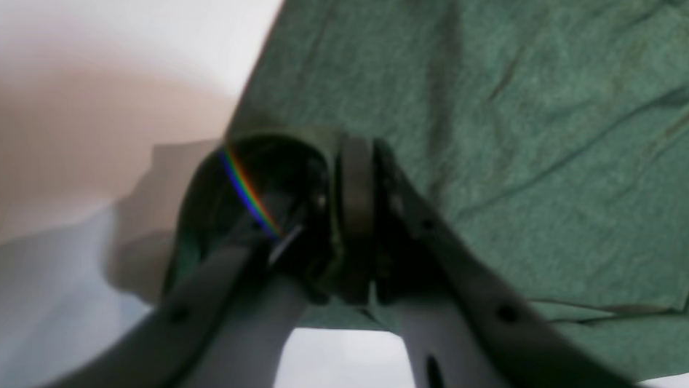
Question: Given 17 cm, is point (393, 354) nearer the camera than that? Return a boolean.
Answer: False

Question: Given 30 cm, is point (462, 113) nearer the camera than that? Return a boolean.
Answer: True

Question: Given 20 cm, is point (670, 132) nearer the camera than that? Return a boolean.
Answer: False

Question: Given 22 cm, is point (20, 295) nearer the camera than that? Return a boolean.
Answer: True

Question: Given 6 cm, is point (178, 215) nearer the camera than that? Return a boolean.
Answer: False

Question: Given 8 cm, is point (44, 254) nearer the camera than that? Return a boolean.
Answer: False

